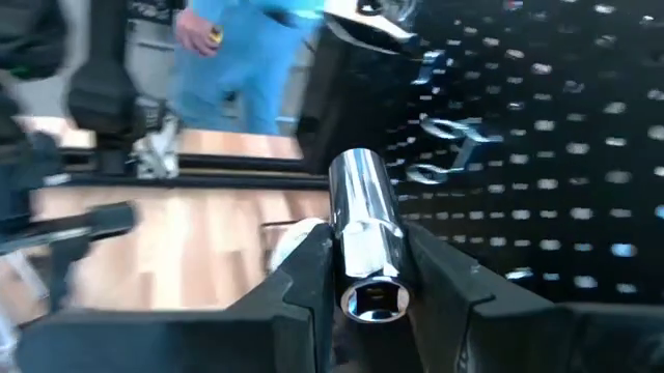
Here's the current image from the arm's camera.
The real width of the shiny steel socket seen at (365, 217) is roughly 1.8 cm.
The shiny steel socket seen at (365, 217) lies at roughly 9.4 cm from the camera.
